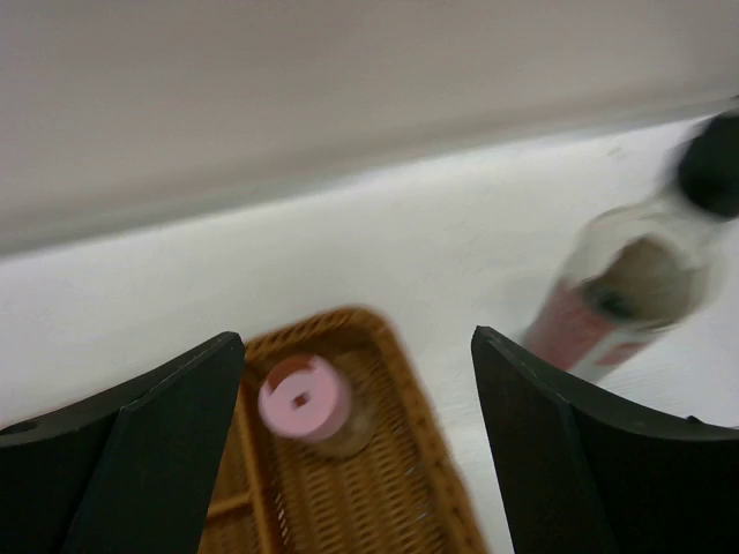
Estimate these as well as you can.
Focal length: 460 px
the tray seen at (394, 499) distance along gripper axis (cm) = 1.1
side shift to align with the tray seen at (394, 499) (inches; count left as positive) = -0.9
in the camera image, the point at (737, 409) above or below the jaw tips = below
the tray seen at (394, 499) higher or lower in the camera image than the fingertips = lower
